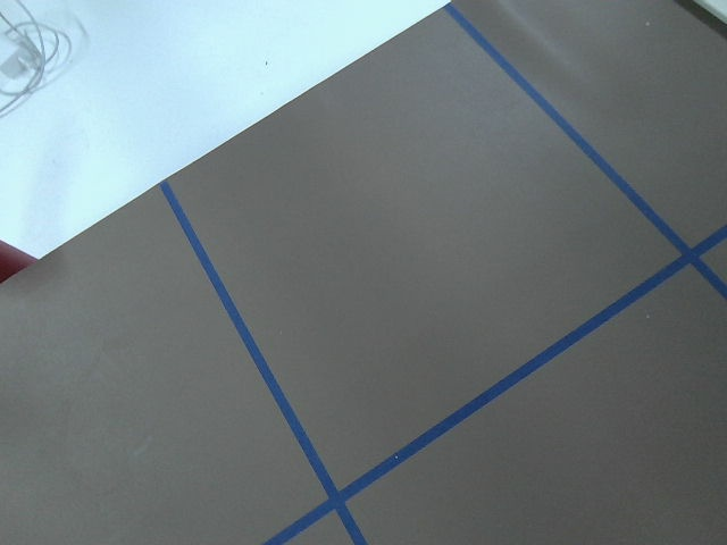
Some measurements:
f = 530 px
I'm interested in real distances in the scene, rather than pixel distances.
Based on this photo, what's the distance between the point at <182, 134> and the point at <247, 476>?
40.1 centimeters.
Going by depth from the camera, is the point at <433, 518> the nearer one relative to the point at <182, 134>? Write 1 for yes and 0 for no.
1
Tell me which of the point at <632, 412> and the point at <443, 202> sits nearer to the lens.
The point at <632, 412>.
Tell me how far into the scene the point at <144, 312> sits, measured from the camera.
56.5 centimeters.
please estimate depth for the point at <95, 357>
55.7 centimeters.
